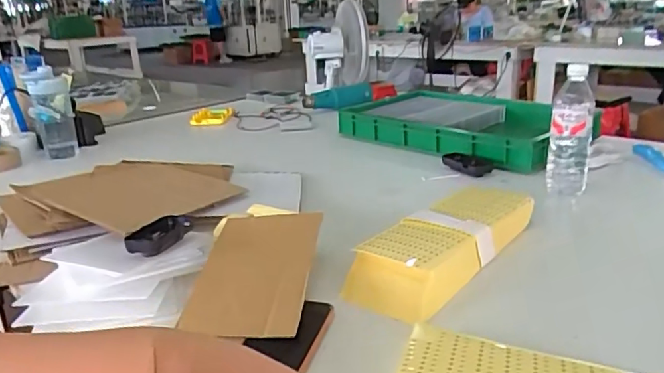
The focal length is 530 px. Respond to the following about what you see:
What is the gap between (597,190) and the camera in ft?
3.084

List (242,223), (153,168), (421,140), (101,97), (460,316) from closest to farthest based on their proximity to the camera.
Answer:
(460,316) < (242,223) < (153,168) < (421,140) < (101,97)

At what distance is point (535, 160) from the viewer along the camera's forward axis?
3.439 feet

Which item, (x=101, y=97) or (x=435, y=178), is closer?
(x=435, y=178)

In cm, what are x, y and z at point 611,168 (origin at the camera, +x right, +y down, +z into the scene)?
(55.7, -3.6, 105.7)

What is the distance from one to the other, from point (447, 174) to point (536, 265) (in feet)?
1.350

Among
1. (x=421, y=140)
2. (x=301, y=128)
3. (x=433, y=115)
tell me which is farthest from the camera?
(x=301, y=128)

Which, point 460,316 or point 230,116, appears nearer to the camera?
point 460,316

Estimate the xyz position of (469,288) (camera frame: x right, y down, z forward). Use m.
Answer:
(0.174, 0.130, 0.676)

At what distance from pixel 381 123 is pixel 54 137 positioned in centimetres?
82.8

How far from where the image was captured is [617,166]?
1.055 m

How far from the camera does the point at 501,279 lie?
2.234 feet

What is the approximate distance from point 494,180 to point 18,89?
1203 millimetres

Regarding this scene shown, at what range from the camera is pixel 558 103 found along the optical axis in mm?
913

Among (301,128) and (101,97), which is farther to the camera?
(101,97)

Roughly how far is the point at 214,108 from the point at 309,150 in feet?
1.341

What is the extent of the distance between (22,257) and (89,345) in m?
0.526

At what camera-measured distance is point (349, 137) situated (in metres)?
1.367

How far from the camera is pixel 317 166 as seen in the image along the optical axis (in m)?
1.413

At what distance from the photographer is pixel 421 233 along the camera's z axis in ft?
2.352

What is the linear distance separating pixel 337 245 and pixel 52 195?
0.507 meters

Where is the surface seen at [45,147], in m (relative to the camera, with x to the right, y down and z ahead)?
(-0.717, -0.097, 1.328)

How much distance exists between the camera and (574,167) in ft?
3.013
